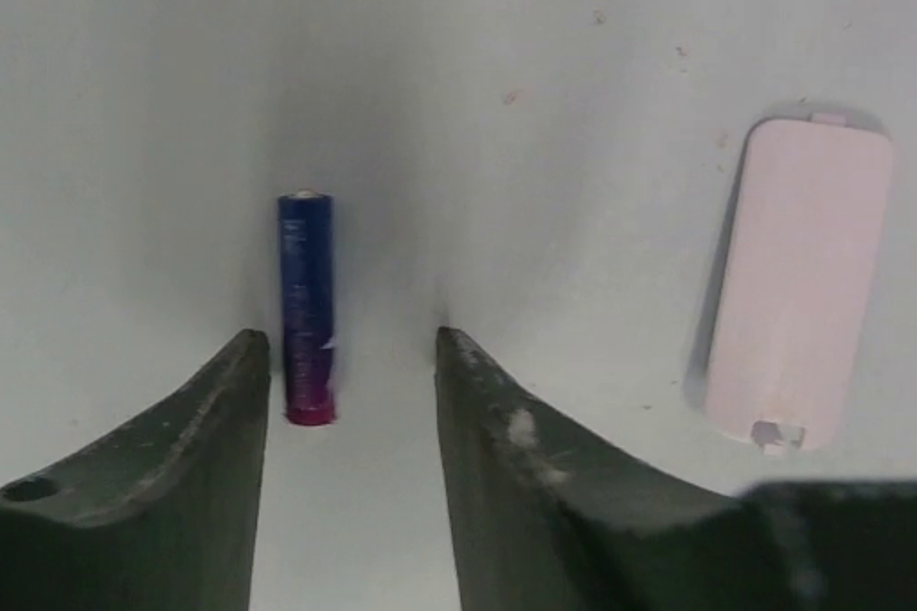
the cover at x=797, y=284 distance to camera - 0.145 m.
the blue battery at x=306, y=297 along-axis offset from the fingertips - 0.005 m.
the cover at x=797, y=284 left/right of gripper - Right.
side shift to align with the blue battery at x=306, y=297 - 0.009 m to the left.
